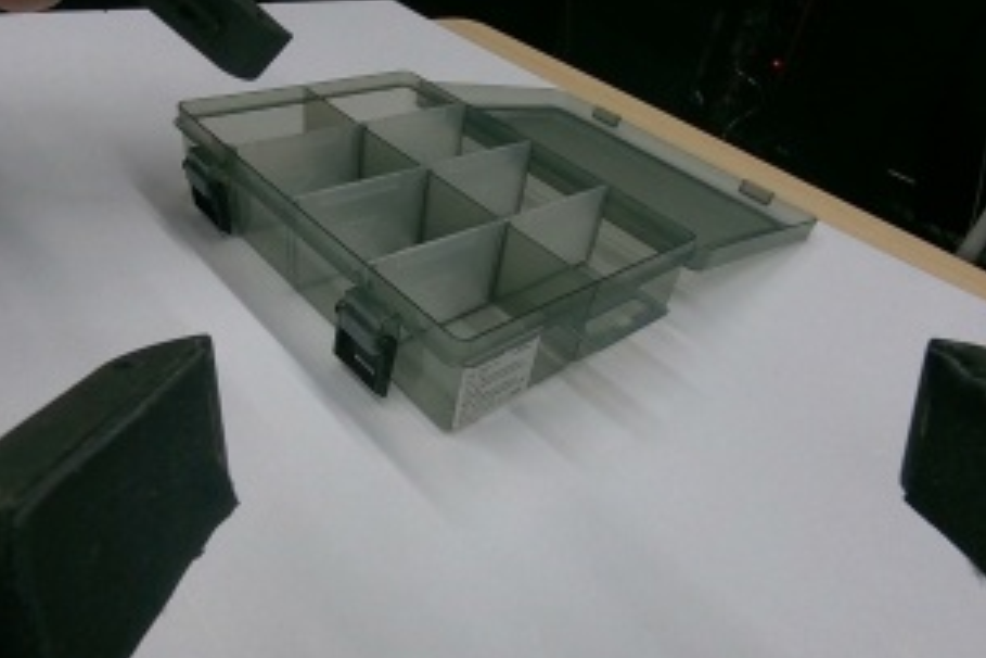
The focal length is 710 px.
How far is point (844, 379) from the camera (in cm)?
29.5
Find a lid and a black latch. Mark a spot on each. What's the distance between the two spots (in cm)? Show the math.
Lid: at (737, 216), depth ≈ 39.3 cm
Black latch: at (369, 340), depth ≈ 22.9 cm
Difference across the image ≈ 18.4 cm
Depth difference = 39.3 − 22.9 = 16.4 cm
Straight-line distance = √(difference across the image² + depth difference²) = √(18.4² + 16.4²) = 24.6 cm
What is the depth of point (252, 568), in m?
0.19
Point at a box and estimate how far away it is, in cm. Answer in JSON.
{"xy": [476, 219], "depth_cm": 28.4}
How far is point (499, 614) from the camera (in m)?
0.19
